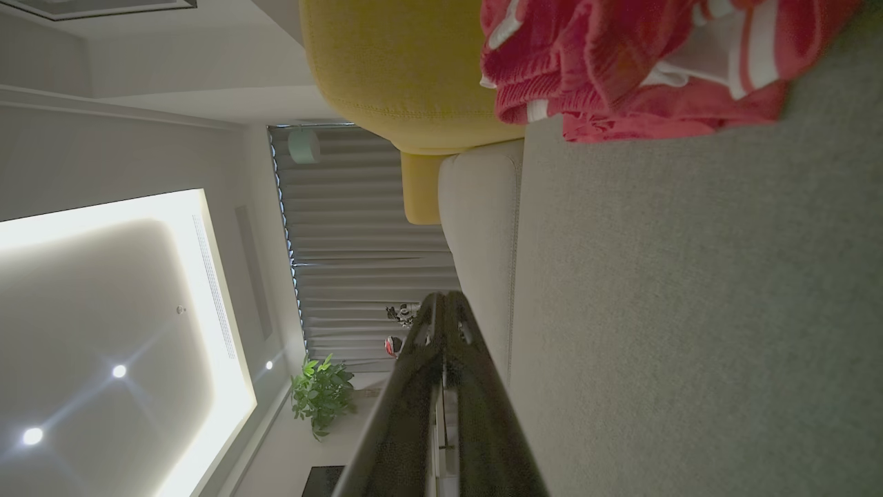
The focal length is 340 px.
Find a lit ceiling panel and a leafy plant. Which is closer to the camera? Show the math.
Lit ceiling panel: pixel (103, 310), depth: about 200.2 cm
Leafy plant: pixel (321, 393), depth: about 354.1 cm
Depths: 200.2 < 354.1
Closer: lit ceiling panel
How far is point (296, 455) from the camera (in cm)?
322.5
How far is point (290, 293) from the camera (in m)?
4.10
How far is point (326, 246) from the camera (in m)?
3.96
